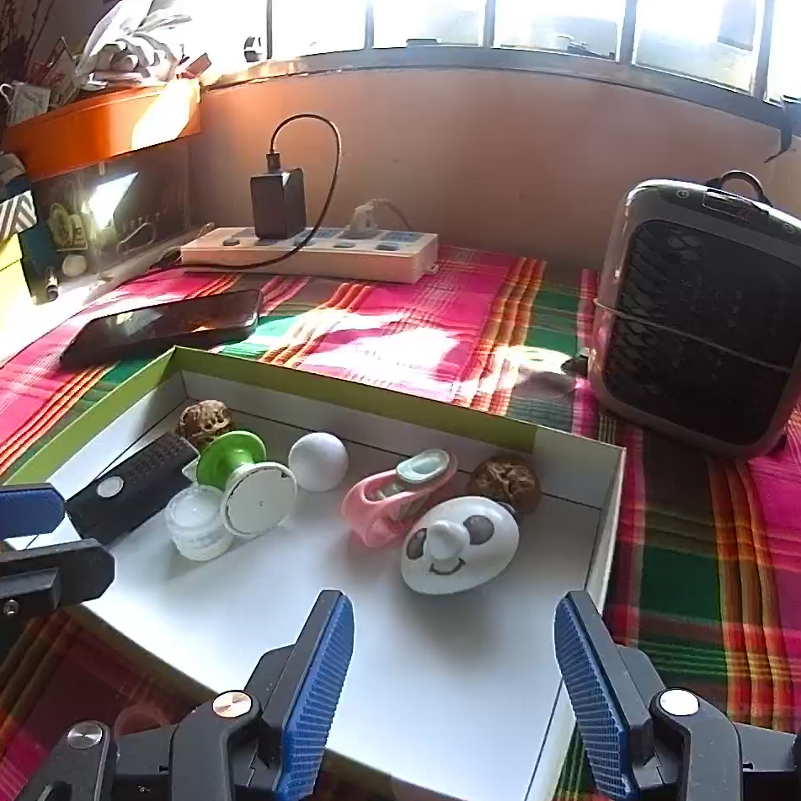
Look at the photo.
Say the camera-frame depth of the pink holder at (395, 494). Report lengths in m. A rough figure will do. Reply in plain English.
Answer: The distance between the lens and the pink holder at (395, 494) is 0.20 meters.
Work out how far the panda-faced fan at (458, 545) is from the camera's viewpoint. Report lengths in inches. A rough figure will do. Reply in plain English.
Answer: The depth of the panda-faced fan at (458, 545) is 7 inches.
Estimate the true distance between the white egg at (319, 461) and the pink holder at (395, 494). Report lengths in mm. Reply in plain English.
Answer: Between the white egg at (319, 461) and the pink holder at (395, 494), the distance is 39 millimeters.
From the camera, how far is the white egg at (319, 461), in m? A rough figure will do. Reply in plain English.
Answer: The white egg at (319, 461) lies at roughly 0.21 meters from the camera.
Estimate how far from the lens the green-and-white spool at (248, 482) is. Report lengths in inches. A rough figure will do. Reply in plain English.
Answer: In this image, the depth of the green-and-white spool at (248, 482) is roughly 7 inches.
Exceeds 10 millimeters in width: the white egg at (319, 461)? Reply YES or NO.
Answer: YES
